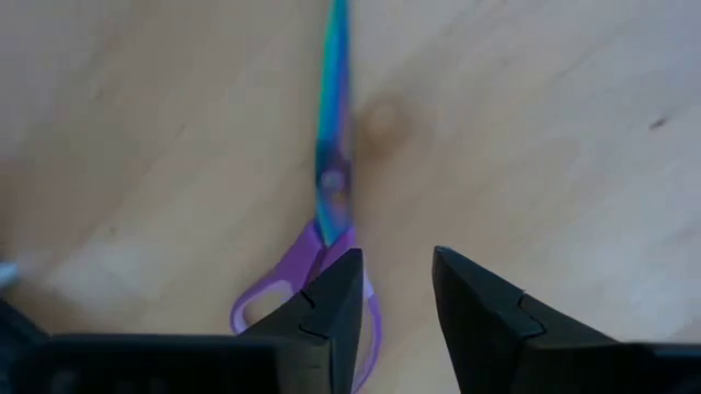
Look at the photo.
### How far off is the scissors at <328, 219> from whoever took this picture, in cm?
16.9

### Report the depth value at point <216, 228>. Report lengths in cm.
17.1

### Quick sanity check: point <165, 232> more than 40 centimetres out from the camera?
No.

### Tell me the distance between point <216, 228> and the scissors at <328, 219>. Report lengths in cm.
5.4

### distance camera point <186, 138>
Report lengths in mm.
159

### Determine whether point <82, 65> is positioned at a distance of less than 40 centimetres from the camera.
Yes.

